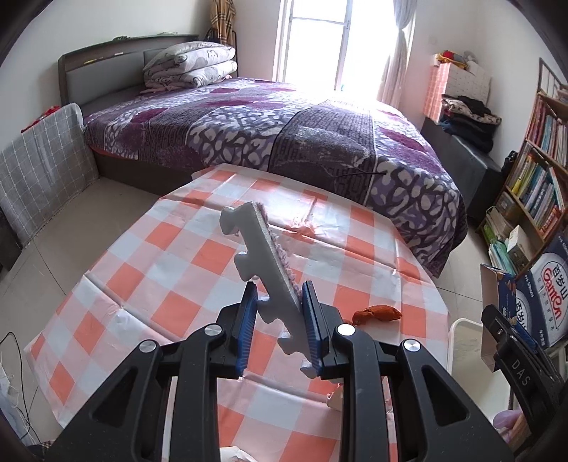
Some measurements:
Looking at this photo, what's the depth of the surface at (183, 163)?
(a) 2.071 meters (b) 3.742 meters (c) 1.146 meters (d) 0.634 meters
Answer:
d
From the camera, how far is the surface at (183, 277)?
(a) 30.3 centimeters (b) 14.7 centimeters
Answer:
a
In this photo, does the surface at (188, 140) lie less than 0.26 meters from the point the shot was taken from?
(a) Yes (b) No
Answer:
b
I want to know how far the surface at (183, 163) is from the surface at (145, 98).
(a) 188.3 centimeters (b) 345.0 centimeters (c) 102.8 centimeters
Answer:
c
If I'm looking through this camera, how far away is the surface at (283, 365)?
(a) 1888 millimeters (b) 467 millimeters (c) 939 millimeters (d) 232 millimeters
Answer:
d
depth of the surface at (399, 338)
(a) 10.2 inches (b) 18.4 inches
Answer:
a
